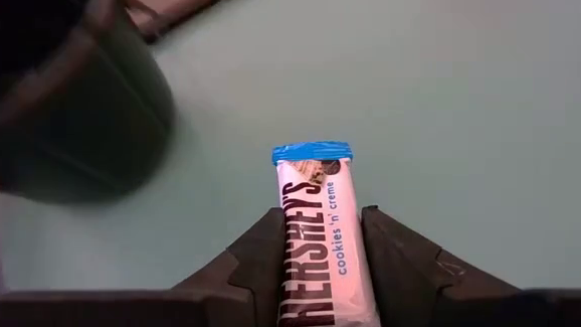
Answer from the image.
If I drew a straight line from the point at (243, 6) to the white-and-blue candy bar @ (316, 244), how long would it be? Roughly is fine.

34 centimeters

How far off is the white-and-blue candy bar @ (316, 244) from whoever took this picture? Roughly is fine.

9 centimeters

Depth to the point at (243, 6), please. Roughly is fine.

36 centimeters

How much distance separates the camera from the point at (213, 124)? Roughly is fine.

30 centimeters

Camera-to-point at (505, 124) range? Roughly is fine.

25 centimeters

